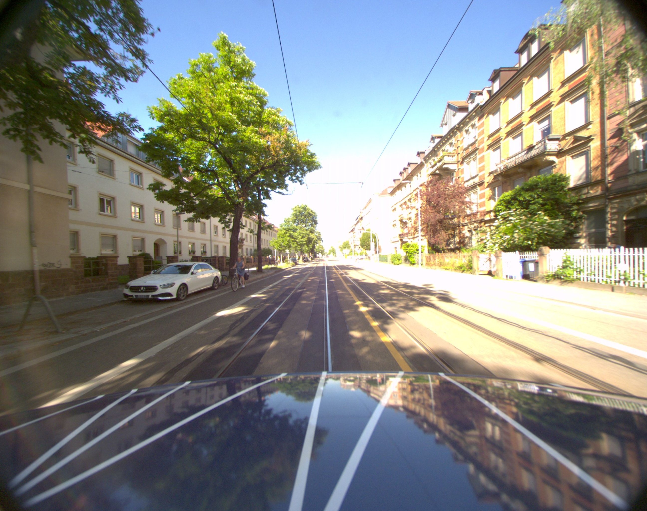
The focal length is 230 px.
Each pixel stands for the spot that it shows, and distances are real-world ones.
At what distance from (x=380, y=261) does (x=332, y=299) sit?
107ft

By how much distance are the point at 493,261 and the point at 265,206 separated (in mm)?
15903

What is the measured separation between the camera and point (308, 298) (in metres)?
9.09

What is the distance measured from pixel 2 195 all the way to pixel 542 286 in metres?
20.1

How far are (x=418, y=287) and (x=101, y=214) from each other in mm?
22164

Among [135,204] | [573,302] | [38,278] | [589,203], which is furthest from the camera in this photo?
[135,204]

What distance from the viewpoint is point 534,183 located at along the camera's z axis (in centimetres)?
1453

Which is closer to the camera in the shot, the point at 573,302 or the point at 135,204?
the point at 573,302

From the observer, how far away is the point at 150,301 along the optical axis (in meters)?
7.88

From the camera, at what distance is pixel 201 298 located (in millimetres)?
9979

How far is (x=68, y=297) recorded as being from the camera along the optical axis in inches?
362

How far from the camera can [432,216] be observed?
19668 mm

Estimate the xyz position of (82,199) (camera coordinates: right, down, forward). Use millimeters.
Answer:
(-16501, -3996, 15497)

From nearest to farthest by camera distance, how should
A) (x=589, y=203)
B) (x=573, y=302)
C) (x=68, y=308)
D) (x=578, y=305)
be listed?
(x=578, y=305) → (x=573, y=302) → (x=68, y=308) → (x=589, y=203)

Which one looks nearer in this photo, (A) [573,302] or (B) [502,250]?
(A) [573,302]

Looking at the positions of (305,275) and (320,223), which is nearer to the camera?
(305,275)

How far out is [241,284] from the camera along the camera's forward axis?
11.6 metres

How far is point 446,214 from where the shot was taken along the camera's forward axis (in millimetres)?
21437

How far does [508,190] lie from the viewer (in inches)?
753

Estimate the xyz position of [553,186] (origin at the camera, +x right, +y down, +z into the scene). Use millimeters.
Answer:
(14288, -4493, 14183)

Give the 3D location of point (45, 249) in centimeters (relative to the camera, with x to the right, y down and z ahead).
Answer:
(-1046, -33, 851)

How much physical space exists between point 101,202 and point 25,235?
39.8 feet

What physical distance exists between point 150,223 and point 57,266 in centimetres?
1435
